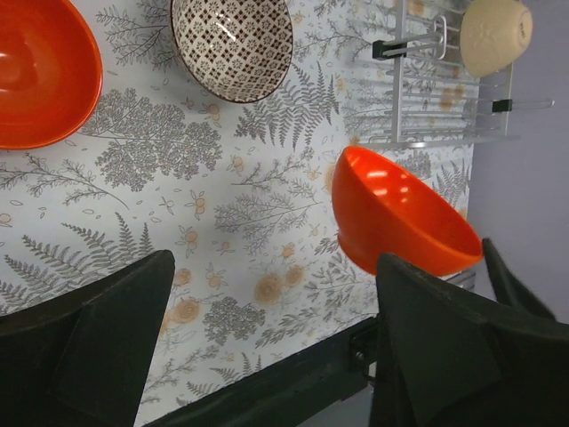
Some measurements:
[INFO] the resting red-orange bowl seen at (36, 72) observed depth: 24.6 cm
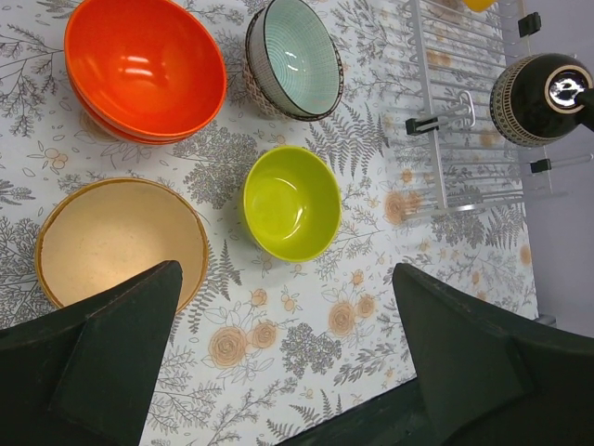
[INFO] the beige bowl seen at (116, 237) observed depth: 30.2 cm
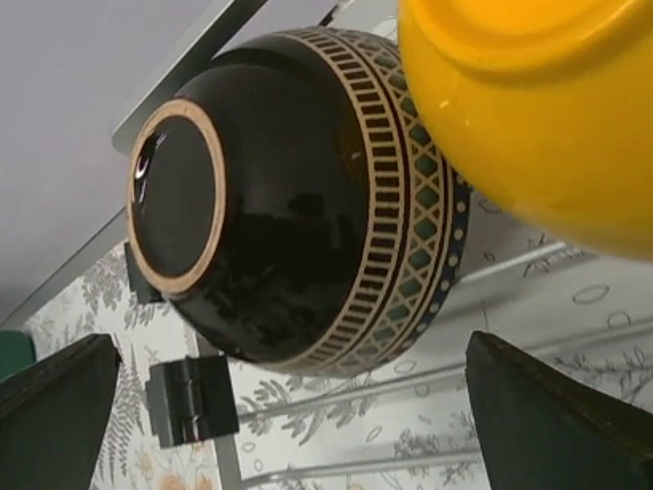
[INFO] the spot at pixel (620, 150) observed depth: 9.0 cm
